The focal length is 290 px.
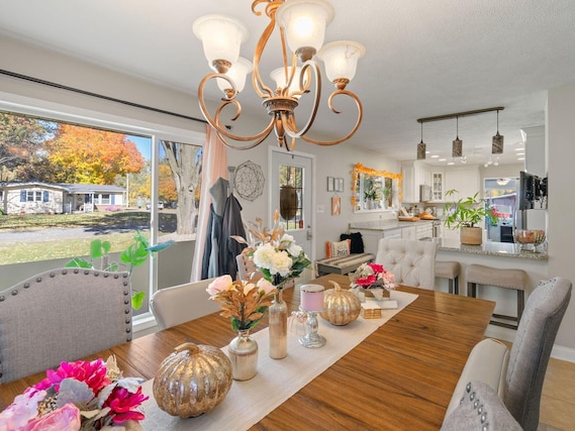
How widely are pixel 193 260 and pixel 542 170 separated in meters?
4.07

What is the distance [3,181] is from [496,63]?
353 cm

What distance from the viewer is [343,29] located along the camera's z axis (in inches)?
67.0

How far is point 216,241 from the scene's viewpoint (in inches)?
108

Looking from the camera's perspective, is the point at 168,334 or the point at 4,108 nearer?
the point at 168,334

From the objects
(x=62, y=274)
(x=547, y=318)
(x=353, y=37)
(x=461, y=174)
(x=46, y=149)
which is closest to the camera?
(x=547, y=318)

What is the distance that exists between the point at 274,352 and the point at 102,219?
6.75ft

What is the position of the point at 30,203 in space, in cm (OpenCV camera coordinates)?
(-182, -9, 206)

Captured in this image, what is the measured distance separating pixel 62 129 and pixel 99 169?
1.20 feet

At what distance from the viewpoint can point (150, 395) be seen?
0.90 metres

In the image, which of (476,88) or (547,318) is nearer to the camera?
(547,318)

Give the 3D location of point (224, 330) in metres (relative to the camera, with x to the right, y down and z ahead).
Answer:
(-0.30, 0.54, 1.37)

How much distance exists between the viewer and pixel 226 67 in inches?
47.3

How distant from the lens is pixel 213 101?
9.75 ft

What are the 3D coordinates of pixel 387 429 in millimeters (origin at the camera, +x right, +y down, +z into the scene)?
(258, 554, 754)

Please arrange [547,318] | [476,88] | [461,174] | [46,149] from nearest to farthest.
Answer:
[547,318], [46,149], [476,88], [461,174]

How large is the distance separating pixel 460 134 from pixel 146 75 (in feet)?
13.6

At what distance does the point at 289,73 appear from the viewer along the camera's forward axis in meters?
1.57

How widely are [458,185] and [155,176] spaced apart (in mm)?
7414

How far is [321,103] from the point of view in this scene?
119 inches

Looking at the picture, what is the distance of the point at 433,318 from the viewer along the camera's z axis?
1522 millimetres

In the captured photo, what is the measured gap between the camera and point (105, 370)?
591mm

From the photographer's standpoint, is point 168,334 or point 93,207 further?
point 93,207
